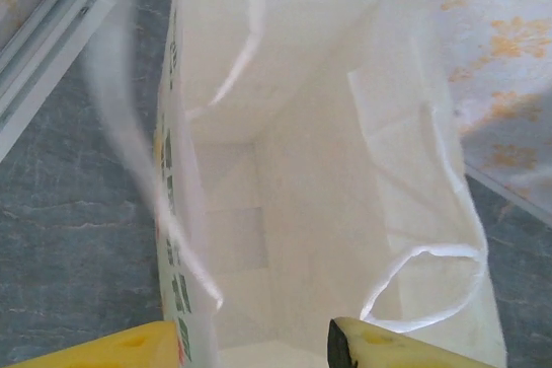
Side offset from my fingertips to the paper bag at (315, 186), in millimetres? No need to be exact. Format: JSON Count left as positive.
=> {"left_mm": -50}
Approach-axis distance from fingertips to the paper bag at (315, 186), please. Use millimetres. No need to be exact. Format: JSON
=> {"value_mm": 206}
